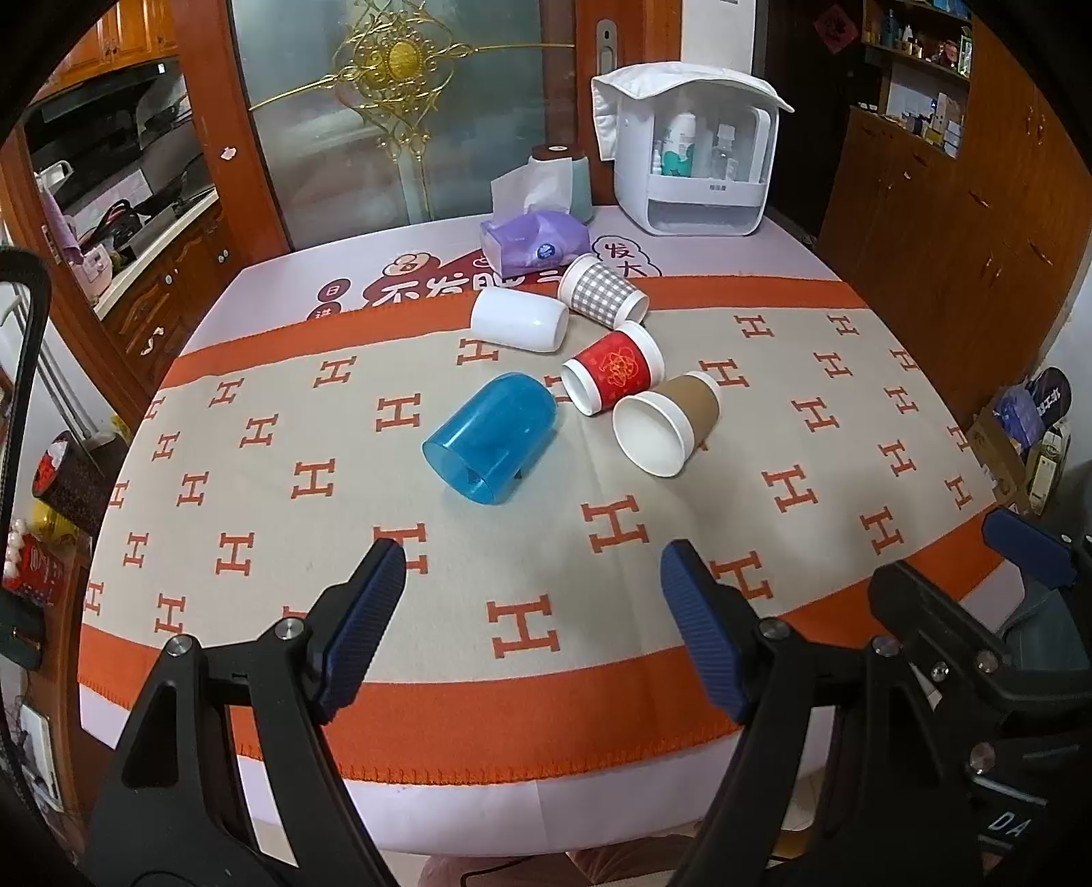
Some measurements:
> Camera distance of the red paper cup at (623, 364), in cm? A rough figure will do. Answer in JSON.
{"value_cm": 39}
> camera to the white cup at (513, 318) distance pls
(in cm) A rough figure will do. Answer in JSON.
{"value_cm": 46}
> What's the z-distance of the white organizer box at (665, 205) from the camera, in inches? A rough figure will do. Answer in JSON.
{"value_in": 25}
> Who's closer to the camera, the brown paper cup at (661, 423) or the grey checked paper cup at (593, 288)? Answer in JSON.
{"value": "brown paper cup"}
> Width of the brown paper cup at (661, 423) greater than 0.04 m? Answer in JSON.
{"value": true}
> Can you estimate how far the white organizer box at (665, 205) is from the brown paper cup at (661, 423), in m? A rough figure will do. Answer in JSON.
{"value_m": 0.51}
